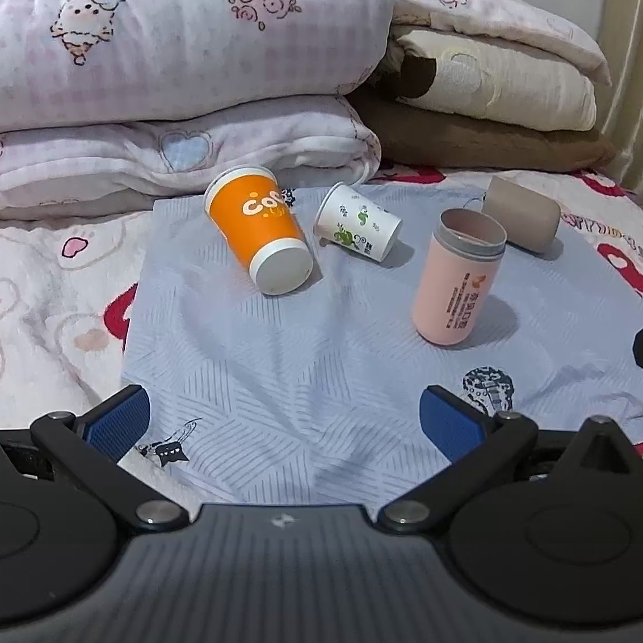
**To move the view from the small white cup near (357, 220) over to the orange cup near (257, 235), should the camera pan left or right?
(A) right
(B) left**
B

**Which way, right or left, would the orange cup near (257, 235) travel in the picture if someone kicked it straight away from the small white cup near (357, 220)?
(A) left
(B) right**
A

